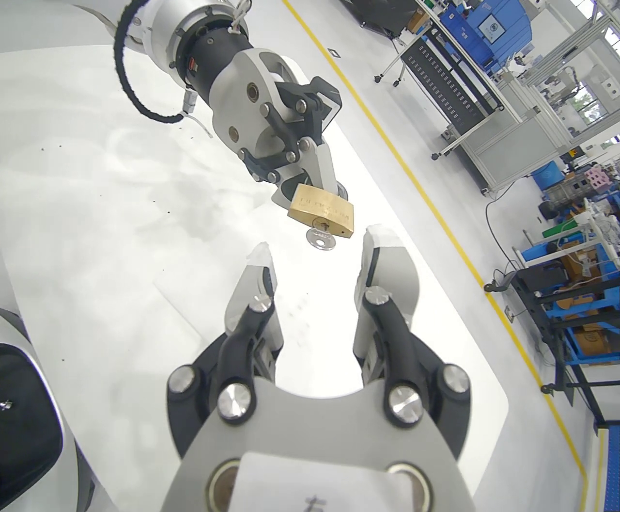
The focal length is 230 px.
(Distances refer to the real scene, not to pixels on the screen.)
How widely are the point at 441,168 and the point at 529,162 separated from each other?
3.169ft

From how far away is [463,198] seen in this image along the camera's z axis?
2.506 m

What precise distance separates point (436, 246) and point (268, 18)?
9.046 ft

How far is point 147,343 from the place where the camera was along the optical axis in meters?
0.249

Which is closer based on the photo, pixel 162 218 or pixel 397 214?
pixel 162 218

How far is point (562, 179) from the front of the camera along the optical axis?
4.290 m

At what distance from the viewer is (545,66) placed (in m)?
2.201

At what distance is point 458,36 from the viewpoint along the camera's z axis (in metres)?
1.982

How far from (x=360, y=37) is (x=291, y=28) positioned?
55.64 inches

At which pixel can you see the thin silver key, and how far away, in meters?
(321, 238), 0.169 meters

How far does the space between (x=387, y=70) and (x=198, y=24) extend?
3282 mm

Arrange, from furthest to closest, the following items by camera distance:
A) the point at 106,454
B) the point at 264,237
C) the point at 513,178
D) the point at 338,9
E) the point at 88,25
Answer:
the point at 338,9 → the point at 513,178 → the point at 88,25 → the point at 264,237 → the point at 106,454

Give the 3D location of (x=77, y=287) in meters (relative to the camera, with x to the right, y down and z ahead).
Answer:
(-0.265, 0.049, 0.237)

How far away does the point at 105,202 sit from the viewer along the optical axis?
0.916ft

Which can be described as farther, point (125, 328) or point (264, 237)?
point (264, 237)

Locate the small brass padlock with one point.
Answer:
(321, 209)

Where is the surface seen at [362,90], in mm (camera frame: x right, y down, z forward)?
(521, -1663, 2465)

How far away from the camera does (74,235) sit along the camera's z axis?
252 millimetres

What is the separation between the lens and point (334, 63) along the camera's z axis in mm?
2434
